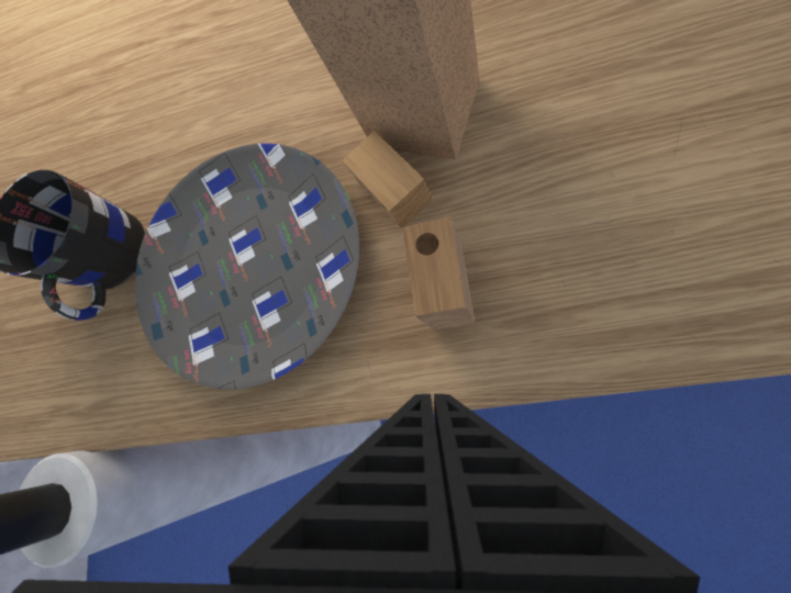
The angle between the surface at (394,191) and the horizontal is 0 degrees.
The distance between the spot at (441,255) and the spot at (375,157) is 4.4 inches.
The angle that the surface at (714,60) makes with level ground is 0 degrees.
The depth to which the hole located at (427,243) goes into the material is 0.4 inches.
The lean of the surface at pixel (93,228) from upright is 4 degrees.
